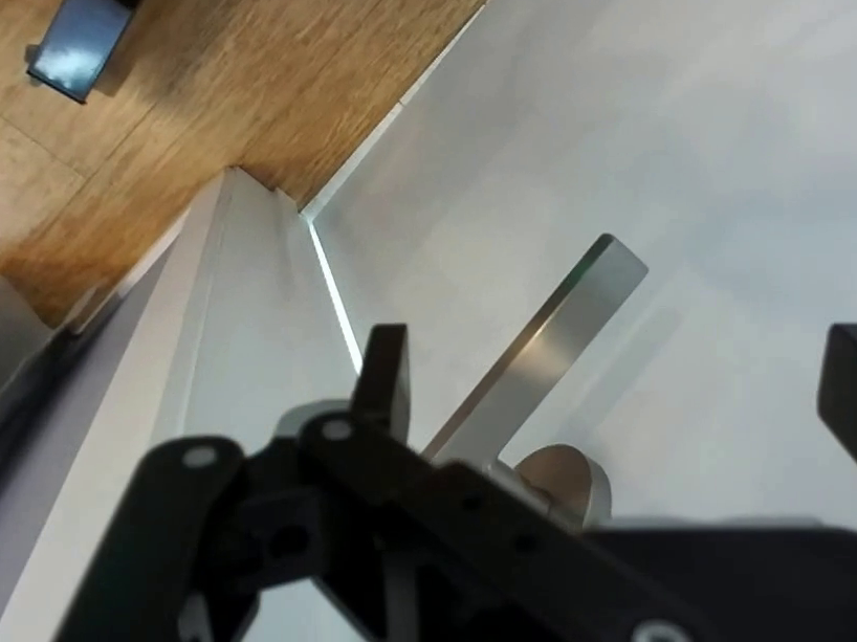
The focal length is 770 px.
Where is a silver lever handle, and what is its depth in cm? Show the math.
Position in the image: (555, 336)
Edges: (512, 341), (559, 380)
Size in pixels = √((559 - 512)² + (380 - 341)²) = 61 px
Physical size ≈ 2.4 cm
Distance from the camera = focal length · physical size / size in pixels = 770 · 2.4 / 61 = 30.3 cm
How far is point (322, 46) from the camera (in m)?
1.193
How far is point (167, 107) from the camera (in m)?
1.163
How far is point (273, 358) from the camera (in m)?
0.482
